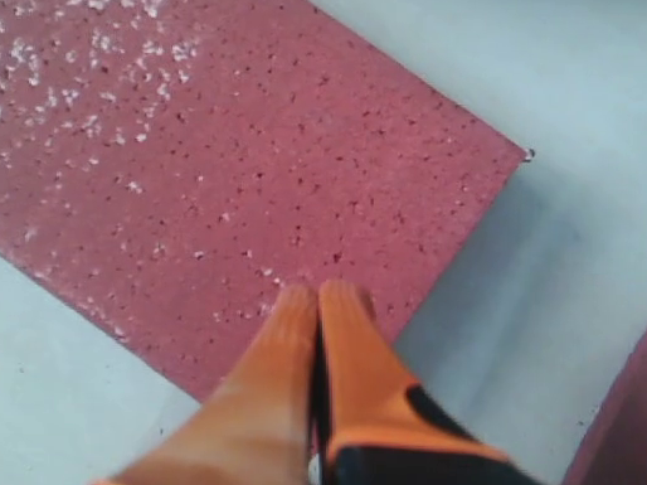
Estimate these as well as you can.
In the camera's picture, would you move the gripper up or down to point at the brick @ <176, 117>?
=> up
is the gripper right of the brick @ <176, 117>
Yes or no?
=> yes
Question for the scene: gripper goes 4.9 centimetres ahead in its facing direction — is the brick @ <176, 117> still beyond it? Yes or no?
=> yes
